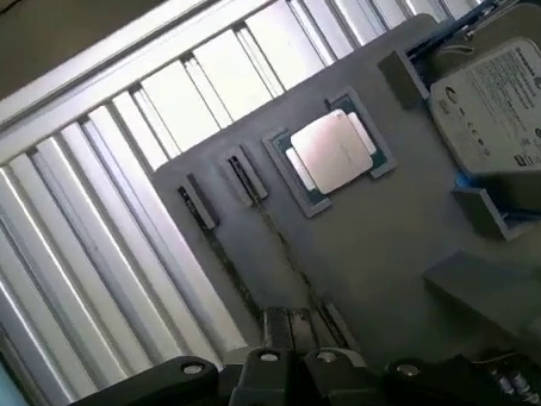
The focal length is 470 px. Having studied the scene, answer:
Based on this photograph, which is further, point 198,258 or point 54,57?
point 54,57

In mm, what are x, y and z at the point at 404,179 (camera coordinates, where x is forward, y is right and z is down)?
(301, 85, -15)

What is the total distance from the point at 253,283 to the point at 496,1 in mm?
203

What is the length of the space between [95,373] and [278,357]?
0.789ft

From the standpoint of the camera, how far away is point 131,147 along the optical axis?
30.1cm

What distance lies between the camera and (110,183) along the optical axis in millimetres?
301

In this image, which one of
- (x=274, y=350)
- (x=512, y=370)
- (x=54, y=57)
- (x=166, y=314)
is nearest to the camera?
(x=274, y=350)

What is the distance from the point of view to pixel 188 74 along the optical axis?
30.1 centimetres

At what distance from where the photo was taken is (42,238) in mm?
302

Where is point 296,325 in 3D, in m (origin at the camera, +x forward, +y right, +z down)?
(0.139, 0.007, 0.036)

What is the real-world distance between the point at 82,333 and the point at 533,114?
28.6cm

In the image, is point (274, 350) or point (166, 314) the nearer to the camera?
point (274, 350)

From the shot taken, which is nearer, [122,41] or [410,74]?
[410,74]

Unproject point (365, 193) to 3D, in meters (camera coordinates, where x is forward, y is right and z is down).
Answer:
(0.300, 0.060, -0.006)

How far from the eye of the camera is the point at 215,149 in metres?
0.296

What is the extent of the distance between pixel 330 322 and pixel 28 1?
1.196m

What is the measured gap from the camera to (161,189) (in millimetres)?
300

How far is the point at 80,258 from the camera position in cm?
30.4

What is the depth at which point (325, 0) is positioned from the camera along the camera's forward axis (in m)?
0.300

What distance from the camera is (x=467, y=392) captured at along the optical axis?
0.311ft

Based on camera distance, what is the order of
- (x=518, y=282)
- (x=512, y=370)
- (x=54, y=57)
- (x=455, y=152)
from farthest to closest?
1. (x=54, y=57)
2. (x=455, y=152)
3. (x=512, y=370)
4. (x=518, y=282)

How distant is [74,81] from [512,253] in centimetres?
30.4

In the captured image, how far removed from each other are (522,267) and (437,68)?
145mm
